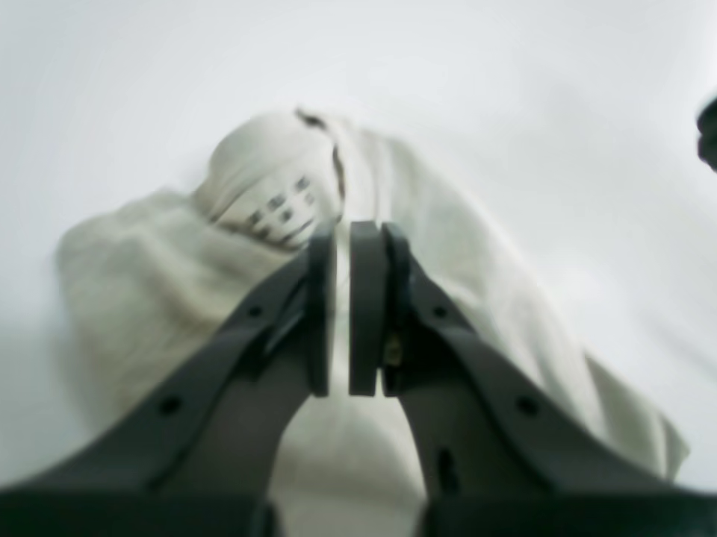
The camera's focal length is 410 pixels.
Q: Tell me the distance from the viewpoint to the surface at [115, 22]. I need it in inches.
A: Roughly 10.5 in.
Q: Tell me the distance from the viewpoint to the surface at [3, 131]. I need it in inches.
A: Roughly 8.9 in.
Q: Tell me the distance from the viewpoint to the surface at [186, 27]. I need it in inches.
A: Roughly 10.8 in.
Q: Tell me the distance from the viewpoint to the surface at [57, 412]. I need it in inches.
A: Roughly 6.7 in.
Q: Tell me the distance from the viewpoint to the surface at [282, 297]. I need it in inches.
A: Roughly 3.5 in.
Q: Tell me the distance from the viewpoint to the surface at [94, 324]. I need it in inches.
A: Roughly 7.3 in.
